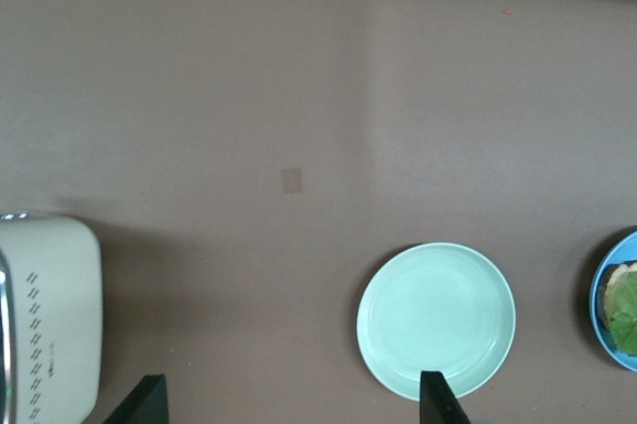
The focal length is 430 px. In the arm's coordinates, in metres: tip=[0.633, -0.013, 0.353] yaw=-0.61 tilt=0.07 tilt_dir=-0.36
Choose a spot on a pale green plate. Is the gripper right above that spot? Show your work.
Pale green plate: at (438, 307)
Going straight down, the gripper lands at: (294, 252)
Gap right in the image ≈ 0.178 m
Gap up in the image ≈ -0.076 m
Image right, in the arm's axes = (cos(yaw), sin(yaw)) = (cos(-0.61), sin(-0.61)) = (0.820, -0.573)
Image up, in the arm's axes = (-sin(yaw), cos(yaw)) = (0.573, 0.820)
Move = gap right * image right + gap up * image up = 0.178 * (0.820, -0.573) + (-0.076) * (0.573, 0.820) = (0.102, -0.164) m
Goal = tip + move = (0.633, -0.013) + (0.102, -0.164) = (0.735, -0.177) m
Length of the move = sqrt(0.102^2 + (-0.164)^2) = 0.193 m
Lined up (within 0.02 m)? 0.193 >= 0.02, so no
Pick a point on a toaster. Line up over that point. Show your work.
Toaster: at (34, 265)
Going straight down, the gripper lands at: (294, 252)
Gap right in the image ≈ -0.223 m
Gap up in the image ≈ 0.015 m, ignoring height (the point only appears below the landing spot because of the viewpoint)
Image right, in the arm's axes = (cos(yaw), sin(yaw)) = (cos(-0.61), sin(-0.61)) = (0.820, -0.573)
Image up, in the arm's axes = (-sin(yaw), cos(yaw)) = (0.573, 0.820)
Move = gap right * image right + gap up * image up = -0.223 * (0.820, -0.573) + 0.015 * (0.573, 0.820) = (-0.174, 0.140) m
Goal = tip + move = (0.633, -0.013) + (-0.174, 0.140) = (0.459, 0.127) m
Length of the move = sqrt((-0.174)^2 + 0.140^2) = 0.223 m
Lined up before moving (within 0.02 m)? 0.223 >= 0.02, so no
